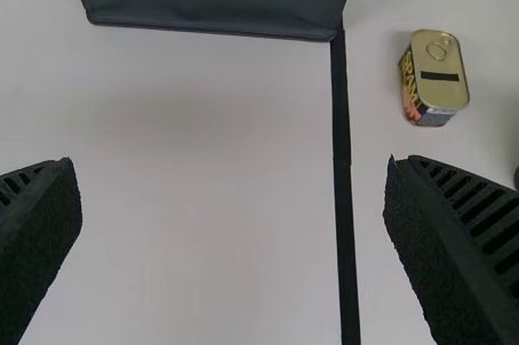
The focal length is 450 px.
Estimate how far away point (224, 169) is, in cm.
46.3
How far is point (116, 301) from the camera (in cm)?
40.2
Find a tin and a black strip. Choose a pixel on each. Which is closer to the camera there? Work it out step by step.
Tin: at (436, 93), depth ≈ 46.5 cm
Black strip: at (338, 67), depth ≈ 52.6 cm
Comparison: 46.5 < 52.6
Answer: tin
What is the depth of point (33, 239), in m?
0.09
